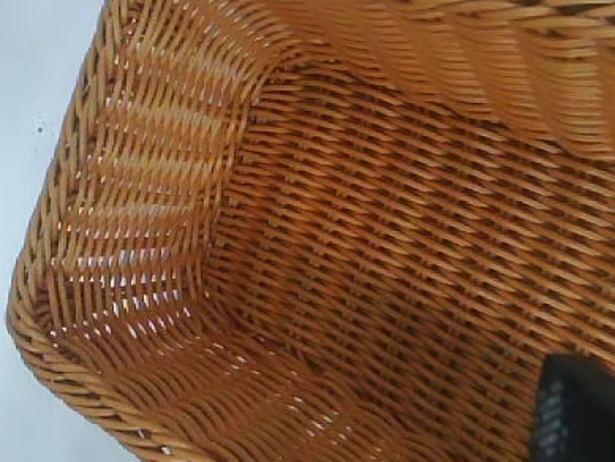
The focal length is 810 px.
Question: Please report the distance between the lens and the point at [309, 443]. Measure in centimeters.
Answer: 29.4 centimeters

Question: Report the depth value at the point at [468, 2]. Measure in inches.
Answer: 9.2 inches

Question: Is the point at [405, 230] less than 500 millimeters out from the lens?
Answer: yes

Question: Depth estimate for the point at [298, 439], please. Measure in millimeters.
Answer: 294 millimeters

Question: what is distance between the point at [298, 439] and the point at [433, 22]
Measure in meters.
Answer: 0.150 meters

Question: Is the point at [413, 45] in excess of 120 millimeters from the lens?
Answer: yes

